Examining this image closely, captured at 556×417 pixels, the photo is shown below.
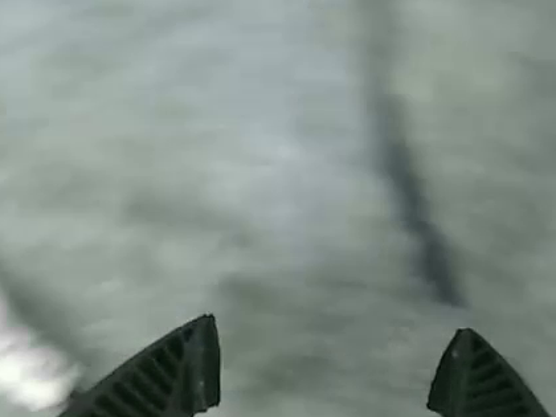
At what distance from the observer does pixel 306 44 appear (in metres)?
0.130

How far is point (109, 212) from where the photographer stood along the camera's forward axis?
0.424ft

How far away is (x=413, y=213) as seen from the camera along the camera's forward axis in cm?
13.6

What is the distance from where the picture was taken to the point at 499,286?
0.463 ft

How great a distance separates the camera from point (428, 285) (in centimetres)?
13.9

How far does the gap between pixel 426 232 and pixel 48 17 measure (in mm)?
93

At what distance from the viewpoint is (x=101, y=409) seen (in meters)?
0.093

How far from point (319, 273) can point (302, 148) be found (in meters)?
0.028

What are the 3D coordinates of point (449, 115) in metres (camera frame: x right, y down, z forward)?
(0.039, -0.021, 0.136)

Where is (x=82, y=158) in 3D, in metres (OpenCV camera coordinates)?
(-0.041, -0.011, 0.127)

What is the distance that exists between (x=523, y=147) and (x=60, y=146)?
10.3 cm

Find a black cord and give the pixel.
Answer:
(407, 178)

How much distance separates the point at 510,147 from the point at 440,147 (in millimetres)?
17

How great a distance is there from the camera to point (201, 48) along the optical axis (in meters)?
0.128

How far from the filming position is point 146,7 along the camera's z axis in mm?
126
